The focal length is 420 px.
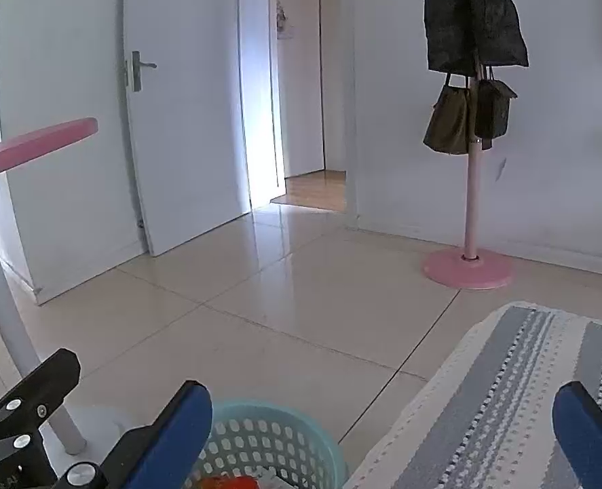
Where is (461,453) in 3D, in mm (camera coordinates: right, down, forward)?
(144, 196, 335)

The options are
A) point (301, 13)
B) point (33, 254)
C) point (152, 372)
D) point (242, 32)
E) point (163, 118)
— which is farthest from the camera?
point (301, 13)

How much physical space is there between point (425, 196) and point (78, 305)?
5.312 feet

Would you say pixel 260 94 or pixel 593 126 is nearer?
pixel 593 126

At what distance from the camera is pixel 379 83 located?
1795 mm

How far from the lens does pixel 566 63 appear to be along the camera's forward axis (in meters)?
1.261

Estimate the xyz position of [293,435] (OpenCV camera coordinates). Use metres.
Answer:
(-0.018, 0.249, 0.512)

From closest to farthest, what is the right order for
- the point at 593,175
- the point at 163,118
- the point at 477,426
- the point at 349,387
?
1. the point at 477,426
2. the point at 349,387
3. the point at 593,175
4. the point at 163,118

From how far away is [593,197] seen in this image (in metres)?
1.355

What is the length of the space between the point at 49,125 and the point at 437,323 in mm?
1801

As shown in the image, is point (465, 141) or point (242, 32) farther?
point (242, 32)

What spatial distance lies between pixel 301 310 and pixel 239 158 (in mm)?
1341

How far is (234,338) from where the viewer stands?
129.7cm

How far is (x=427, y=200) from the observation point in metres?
1.836

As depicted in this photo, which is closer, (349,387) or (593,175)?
(349,387)

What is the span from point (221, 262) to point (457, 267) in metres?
1.036

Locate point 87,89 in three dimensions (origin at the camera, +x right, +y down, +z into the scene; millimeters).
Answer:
(-1033, -724, 1689)

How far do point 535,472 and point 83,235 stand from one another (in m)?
2.001

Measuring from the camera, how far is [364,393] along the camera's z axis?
98.7 centimetres

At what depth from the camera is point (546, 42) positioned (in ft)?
4.205

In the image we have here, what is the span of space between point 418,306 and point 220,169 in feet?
4.822

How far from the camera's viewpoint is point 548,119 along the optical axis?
1382 millimetres

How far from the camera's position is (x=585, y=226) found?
141.0 centimetres
